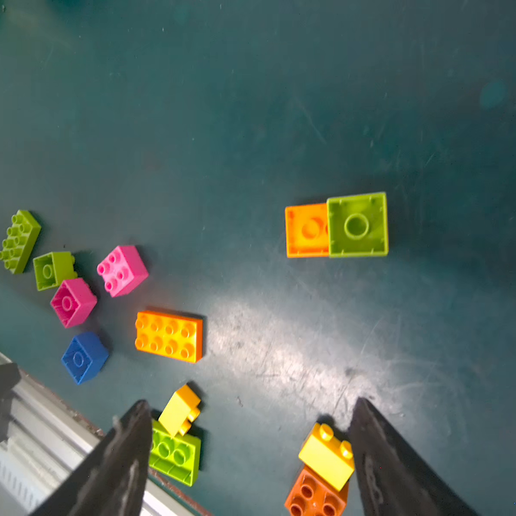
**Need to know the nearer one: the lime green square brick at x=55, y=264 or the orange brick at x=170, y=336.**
The nearer one is the orange brick.

